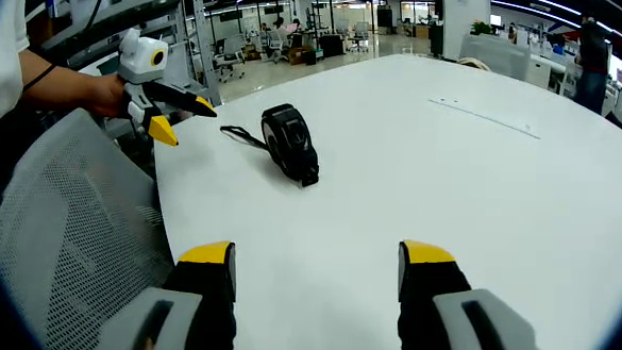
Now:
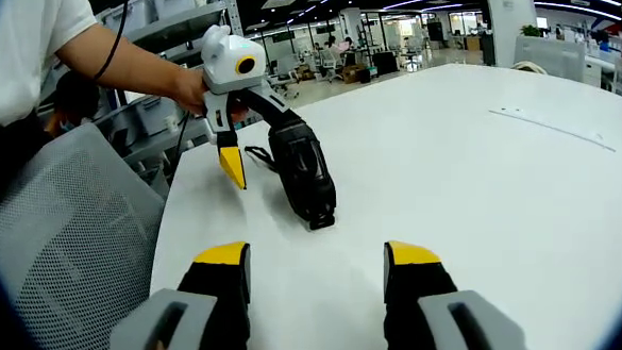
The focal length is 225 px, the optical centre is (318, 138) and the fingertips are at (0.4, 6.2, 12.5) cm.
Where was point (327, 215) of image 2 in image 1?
[312, 176]
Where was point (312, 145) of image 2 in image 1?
[302, 124]
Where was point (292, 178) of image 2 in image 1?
[288, 149]
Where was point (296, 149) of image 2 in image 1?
[291, 127]
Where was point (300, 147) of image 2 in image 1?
[294, 126]
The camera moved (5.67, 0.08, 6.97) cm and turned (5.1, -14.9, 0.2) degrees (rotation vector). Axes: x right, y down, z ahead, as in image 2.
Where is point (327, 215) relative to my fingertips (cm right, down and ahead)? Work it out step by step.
Match in image 1: (312, 176)
Lens distortion: small
Without the rotation = (312, 176) rotated by (-5.1, 14.9, -0.2) degrees = (372, 198)
Disparity in x = 372 - 327 = 45 px
Pixels from centre = 372 - 318 = 54 px
Depth = (focal length * move right - pixels from centre * move ahead) / disparity = (225 * 5.67 - 54 * 6.97) / 45 = (1275.75 - 376.38) / 45 = 899.37 / 45 = 20.0 cm
Right of the camera ~ 0.8 cm
Down from the camera ~ 7.2 cm
Offset = (right, down, depth) - fingertips = (0.8, 7.2, 20.0) - (0.4, 6.2, 12.5) = (0.4, 1.0, 7.5) cm
Between the fingers? no
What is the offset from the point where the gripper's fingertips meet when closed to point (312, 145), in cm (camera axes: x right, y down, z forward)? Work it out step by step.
Match in image 1: (302, 124)
Lens distortion: small
Without the rotation = (302, 124) rotated by (-5.1, 14.9, -0.2) degrees = (361, 144)
Disparity in x = 361 - 312 = 49 px
Pixels from centre = 361 - 318 = 43 px
Depth = (focal length * move right - pixels from centre * move ahead) / disparity = (225 * 5.67 - 43 * 6.97) / 49 = (1275.75 - 299.71) / 49 = 976.04 / 49 = 19.9 cm
Right of the camera = (x - centre x) * depth / focal length = (312 - 318) * 19.9 / 225 = -0.5 cm
Down from the camera = (y - centre y) * depth / focal length = (145 - 138) * 19.9 / 225 = 0.6 cm
Offset = (right, down, depth) - fingertips = (-0.5, 0.6, 19.9) - (0.4, 6.2, 12.5) = (-0.9, -5.6, 7.4) cm
Between the fingers? no
